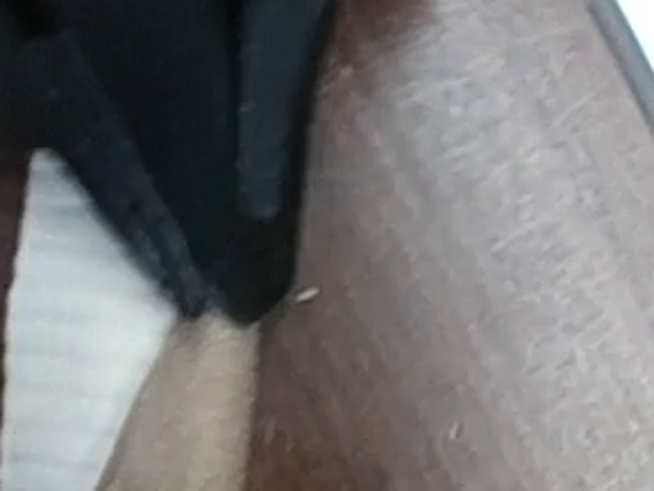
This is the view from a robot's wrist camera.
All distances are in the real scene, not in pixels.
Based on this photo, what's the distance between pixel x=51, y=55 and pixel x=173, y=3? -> 2.1 cm
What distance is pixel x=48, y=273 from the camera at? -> 13.9 cm
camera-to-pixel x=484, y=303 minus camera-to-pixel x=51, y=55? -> 4.3 cm
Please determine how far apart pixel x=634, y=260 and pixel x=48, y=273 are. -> 11.1 cm
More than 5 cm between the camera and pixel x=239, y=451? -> yep
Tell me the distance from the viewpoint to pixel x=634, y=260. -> 13.6 cm
